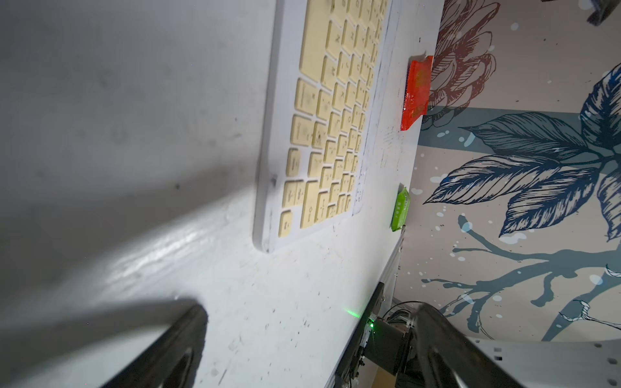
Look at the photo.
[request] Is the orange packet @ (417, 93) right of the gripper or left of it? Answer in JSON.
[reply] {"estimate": "right"}
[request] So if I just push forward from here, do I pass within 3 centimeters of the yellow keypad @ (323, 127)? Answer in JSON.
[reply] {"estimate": false}
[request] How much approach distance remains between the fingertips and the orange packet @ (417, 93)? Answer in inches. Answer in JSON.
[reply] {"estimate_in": 10.7}
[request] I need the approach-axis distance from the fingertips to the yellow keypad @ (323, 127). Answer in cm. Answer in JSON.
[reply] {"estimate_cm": 8.1}
